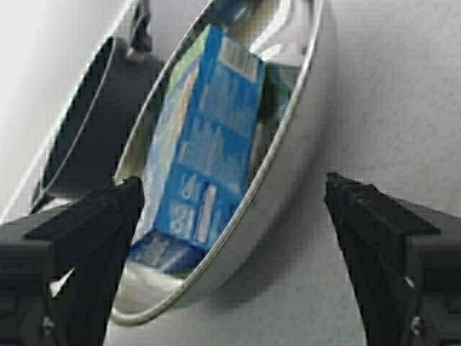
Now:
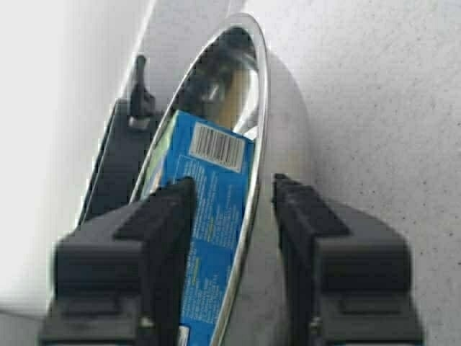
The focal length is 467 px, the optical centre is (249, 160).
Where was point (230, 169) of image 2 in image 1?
[248, 78]
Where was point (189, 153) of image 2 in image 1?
[218, 60]
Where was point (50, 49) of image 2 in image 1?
out of view
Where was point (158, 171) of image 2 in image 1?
[193, 70]
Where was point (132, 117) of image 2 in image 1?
[131, 48]
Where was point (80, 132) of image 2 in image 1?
[59, 67]
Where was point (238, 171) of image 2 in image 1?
[253, 81]
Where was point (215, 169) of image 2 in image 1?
[237, 76]
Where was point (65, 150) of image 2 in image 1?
[39, 85]
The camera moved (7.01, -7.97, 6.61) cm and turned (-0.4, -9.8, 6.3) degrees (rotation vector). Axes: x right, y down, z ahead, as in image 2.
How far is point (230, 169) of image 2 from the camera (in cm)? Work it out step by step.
Same point in image 1: (248, 78)
Lens distortion: small
Without the rotation = (248, 78) rotated by (0.4, 9.8, -6.3) degrees = (319, 70)
Disparity in y = 70 - 169 = -99 px
Pixels from centre = 70 - 160 = -90 px
Depth = (focal length * move down - pixels from centre * move ahead) / disparity = (467 * (-7.97) - (-90) * 6.61) / (-99) = (-3721.99 - (-594.9)) / (-99) = -3127.09 / (-99) = 31.6 cm
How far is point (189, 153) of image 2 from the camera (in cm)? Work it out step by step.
Same point in image 1: (218, 60)
Lens distortion: small
Without the rotation = (218, 60) rotated by (0.4, 9.8, -6.3) degrees = (287, 56)
Disparity in x = 287 - 189 = 98 px
Pixels from centre = 287 - 249 = 38 px
Depth = (focal length * move right - pixels from centre * move ahead) / disparity = (467 * 7.01 - 38 * 6.61) / 98 = (3273.67 - 251.18) / 98 = 3022.49 / 98 = 30.8 cm
